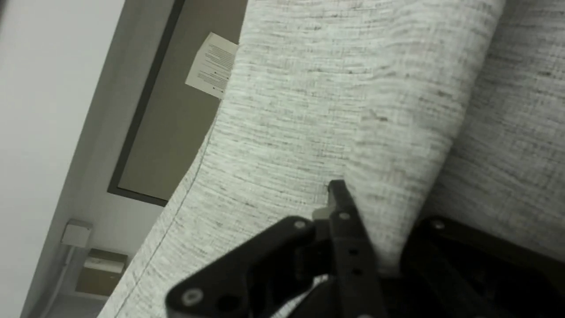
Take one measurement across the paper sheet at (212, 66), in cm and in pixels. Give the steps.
True size: about 28.4 cm
Opposite edges: (203, 91), (224, 38)
Size in pixels = sqrt((224 - 203)^2 + (91 - 38)^2) = 57 px
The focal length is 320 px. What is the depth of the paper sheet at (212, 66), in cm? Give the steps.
Depth = focal length * true size / size in pixels = 320 * 28.4 / 57 = 159.4 cm
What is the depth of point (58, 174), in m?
1.253
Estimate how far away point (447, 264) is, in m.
0.092
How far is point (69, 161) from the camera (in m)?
1.248
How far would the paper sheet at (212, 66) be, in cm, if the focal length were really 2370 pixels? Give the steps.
Depth = focal length * true size / size in pixels = 2370 * 28.4 / 57 = 1180.8 cm
